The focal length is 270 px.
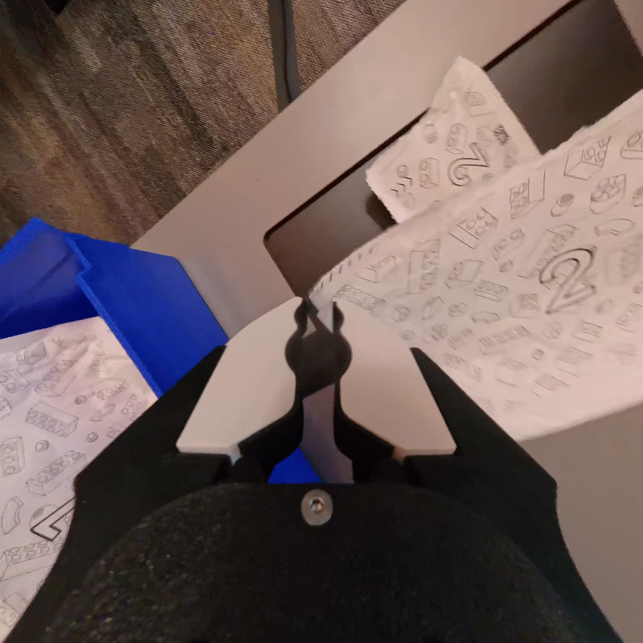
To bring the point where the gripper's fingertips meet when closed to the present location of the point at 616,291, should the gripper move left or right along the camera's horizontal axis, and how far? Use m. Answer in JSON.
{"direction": "right", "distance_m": 0.185}

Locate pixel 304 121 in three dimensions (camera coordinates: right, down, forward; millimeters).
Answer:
(-12, -147, 198)

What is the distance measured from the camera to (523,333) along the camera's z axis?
18.1 centimetres

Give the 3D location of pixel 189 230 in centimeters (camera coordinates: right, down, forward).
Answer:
(-11.4, -7.9, 23.2)

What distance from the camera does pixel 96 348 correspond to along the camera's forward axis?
0.730ft

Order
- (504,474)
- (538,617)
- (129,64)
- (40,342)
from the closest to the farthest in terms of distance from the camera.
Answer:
(538,617) < (504,474) < (40,342) < (129,64)

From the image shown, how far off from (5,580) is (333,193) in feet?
1.061

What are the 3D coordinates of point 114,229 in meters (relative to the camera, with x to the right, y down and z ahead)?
(-0.813, -0.362, 1.058)

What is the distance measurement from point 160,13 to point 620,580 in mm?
1557

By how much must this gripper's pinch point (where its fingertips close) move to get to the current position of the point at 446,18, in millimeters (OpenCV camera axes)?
(81, -183, 27)

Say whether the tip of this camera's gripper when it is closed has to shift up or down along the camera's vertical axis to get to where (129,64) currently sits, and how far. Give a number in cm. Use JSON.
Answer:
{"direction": "up", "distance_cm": 86.7}

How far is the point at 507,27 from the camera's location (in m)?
0.166

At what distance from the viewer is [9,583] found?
16.2cm

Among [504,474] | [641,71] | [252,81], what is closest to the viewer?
[504,474]

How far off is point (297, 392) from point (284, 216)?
174mm

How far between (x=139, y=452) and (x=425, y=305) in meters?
0.167

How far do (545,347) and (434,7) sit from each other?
0.230 m

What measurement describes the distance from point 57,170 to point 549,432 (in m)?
1.617

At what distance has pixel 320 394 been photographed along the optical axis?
9.34 inches

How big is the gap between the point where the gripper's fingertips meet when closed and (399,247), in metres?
0.061

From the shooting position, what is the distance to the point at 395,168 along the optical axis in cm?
17.0

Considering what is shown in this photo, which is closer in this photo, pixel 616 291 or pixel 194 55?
pixel 616 291

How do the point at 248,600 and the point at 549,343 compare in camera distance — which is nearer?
the point at 248,600

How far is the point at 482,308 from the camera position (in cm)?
17.9

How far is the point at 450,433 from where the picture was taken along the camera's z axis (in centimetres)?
6.7

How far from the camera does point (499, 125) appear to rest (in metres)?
0.162

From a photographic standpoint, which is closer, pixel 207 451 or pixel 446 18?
pixel 207 451
